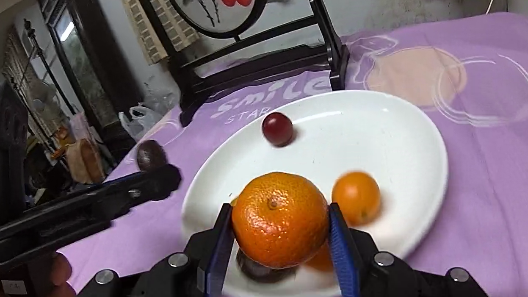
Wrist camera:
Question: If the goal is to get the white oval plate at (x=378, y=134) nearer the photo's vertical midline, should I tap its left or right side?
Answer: Right.

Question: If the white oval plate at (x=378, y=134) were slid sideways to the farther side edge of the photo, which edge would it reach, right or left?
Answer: Left.

